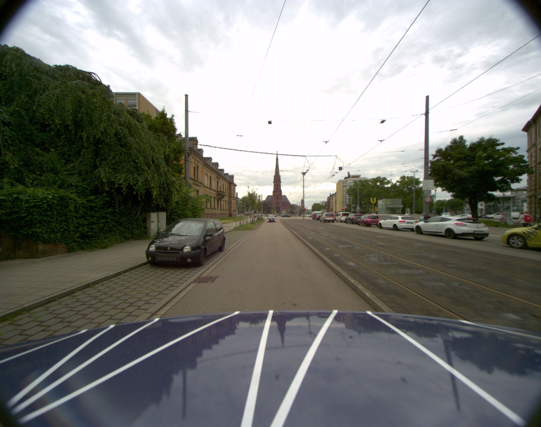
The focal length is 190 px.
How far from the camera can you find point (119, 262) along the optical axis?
19.7 feet

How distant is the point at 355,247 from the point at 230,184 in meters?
52.3

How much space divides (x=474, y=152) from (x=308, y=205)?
37.2m

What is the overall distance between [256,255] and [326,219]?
25983 mm

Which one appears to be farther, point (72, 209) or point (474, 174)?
point (474, 174)

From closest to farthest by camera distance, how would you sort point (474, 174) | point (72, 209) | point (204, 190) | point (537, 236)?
point (72, 209), point (537, 236), point (474, 174), point (204, 190)

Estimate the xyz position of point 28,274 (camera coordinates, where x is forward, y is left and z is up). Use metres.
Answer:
(4.74, 6.07, -1.46)

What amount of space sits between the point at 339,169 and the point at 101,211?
16.9 metres

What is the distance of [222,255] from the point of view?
7.82 m

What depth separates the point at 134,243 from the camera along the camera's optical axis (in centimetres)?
950

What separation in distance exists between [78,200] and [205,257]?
205 inches

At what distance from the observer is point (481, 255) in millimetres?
6903

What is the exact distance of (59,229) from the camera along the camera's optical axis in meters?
6.07

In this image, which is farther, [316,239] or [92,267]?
[316,239]

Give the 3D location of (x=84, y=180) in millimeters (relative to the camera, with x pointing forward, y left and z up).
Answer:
(7342, 7243, 1376)

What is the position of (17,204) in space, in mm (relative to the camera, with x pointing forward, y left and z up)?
(5381, 7208, 323)

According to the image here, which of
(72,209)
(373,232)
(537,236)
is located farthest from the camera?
(373,232)

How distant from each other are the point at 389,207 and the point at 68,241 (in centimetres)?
4145

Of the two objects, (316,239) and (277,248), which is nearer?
(277,248)

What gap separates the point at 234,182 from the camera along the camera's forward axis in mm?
57721

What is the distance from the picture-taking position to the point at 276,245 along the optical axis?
1005 centimetres

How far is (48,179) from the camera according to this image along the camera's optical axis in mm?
6643

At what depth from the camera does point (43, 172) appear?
675cm
